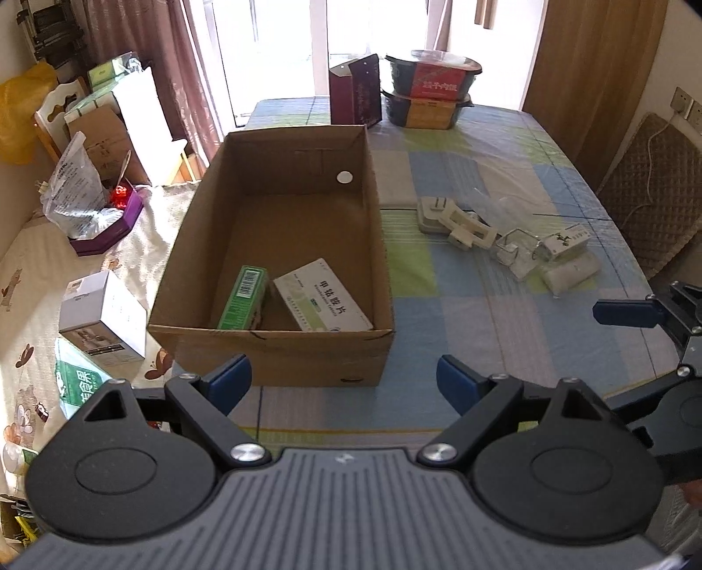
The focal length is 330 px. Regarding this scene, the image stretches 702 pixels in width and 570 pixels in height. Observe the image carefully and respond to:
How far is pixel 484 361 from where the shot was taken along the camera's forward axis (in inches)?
14.32

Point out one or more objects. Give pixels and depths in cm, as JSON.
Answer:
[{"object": "box", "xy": [281, 351], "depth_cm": 26.9}, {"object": "green carton", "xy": [244, 298], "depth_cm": 34.9}]

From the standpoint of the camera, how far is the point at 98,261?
2.672ft

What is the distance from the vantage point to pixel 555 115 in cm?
78.0

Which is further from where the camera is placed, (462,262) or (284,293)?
(462,262)

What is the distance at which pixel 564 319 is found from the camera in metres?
0.39

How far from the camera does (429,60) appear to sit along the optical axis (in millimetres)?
529

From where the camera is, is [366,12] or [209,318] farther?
[366,12]

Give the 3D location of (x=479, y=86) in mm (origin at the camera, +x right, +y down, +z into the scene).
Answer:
(530, -759, 1033)

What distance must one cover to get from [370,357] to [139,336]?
0.61 meters

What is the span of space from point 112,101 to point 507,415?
1.25 metres

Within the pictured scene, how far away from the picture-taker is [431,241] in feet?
1.57

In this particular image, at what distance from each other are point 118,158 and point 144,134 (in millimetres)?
153

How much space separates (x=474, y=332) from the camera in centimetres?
38.8

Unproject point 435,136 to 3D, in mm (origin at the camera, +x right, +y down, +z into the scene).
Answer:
(205, -321, 659)

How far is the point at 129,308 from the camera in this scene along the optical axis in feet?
2.04

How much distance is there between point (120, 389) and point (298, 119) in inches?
29.08

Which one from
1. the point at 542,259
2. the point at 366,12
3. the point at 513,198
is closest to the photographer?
the point at 542,259
